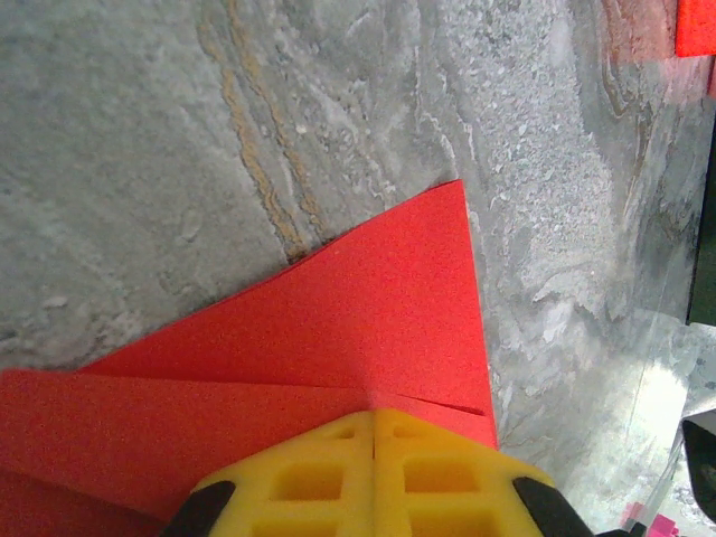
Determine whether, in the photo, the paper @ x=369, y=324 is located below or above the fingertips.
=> Above
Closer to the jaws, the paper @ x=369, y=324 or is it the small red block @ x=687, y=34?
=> The paper
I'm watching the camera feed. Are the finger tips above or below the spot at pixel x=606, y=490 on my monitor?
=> Above
